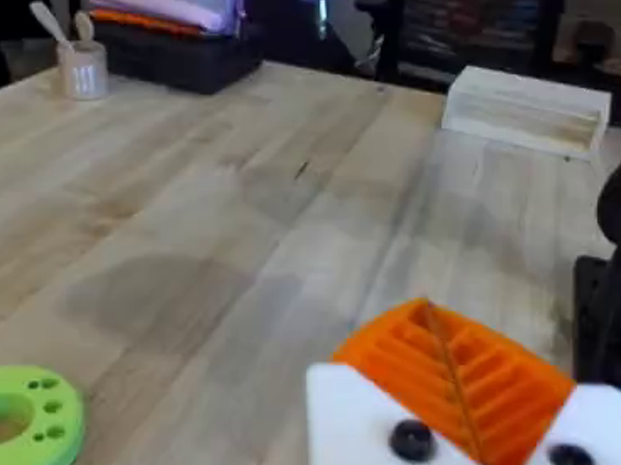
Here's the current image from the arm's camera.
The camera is 0.284 metres above the table.
